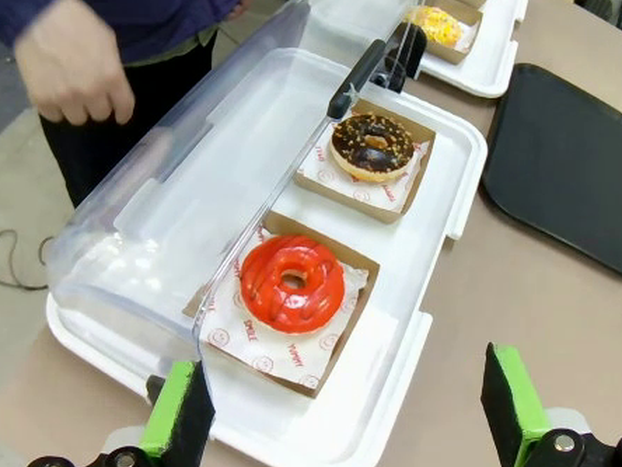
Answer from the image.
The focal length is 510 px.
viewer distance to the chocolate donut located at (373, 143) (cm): 55.5
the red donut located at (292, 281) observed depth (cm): 45.0
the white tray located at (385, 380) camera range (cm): 41.2
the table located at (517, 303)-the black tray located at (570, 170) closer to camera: table
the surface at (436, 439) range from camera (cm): 41.1
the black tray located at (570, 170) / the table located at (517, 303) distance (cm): 25.0
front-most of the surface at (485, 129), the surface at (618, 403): surface at (618, 403)
